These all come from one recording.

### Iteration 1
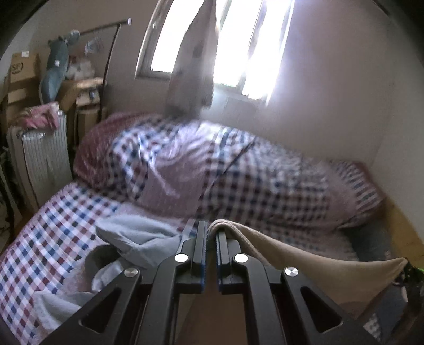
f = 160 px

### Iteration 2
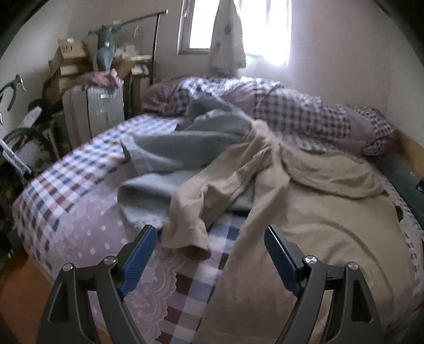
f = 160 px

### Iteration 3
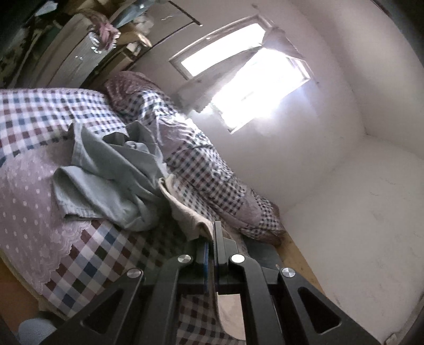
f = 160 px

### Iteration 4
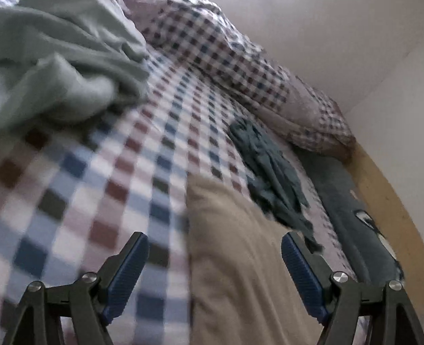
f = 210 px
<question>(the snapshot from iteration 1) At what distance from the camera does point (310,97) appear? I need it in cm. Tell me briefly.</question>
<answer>Point (310,97) is at a depth of 82.2 cm.</answer>
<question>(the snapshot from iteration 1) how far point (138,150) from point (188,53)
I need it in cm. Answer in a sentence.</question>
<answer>A string stretched from point (138,150) to point (188,53) would measure 68.3 cm.</answer>
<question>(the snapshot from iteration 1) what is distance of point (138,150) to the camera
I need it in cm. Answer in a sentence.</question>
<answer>By my estimate, point (138,150) is 61.9 cm from the camera.</answer>
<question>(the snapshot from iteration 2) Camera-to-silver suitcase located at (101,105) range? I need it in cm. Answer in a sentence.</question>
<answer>From where the picture was taken, the silver suitcase located at (101,105) is about 80.2 cm away.</answer>
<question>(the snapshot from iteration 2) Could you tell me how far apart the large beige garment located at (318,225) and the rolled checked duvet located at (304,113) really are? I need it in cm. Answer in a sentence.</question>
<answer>The actual distance between the large beige garment located at (318,225) and the rolled checked duvet located at (304,113) is close to 72.7 cm.</answer>
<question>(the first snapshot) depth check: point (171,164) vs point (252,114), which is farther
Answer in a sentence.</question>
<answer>Of point (171,164) and point (252,114), the more distant from the viewpoint is point (252,114).</answer>
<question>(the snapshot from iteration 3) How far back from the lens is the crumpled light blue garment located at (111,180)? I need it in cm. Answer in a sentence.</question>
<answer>Relative to the camera, the crumpled light blue garment located at (111,180) sits at a depth of 43.3 cm.</answer>
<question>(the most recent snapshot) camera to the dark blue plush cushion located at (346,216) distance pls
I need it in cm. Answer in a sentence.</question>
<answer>The z-distance from the camera to the dark blue plush cushion located at (346,216) is 77.5 cm.</answer>
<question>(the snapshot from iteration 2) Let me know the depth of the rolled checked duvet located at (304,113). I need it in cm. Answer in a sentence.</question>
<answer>The rolled checked duvet located at (304,113) lies at roughly 71.2 cm from the camera.</answer>
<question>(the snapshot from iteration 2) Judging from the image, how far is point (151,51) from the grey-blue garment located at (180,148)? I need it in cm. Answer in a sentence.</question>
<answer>A straight line from point (151,51) to the grey-blue garment located at (180,148) would be 139.4 cm long.</answer>
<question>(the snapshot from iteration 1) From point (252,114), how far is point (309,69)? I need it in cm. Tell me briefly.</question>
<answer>Between point (252,114) and point (309,69), the distance is 55.0 cm.</answer>
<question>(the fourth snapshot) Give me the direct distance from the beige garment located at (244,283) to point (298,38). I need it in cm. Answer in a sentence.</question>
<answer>The real-world distance between the beige garment located at (244,283) and point (298,38) is approximately 141.1 cm.</answer>
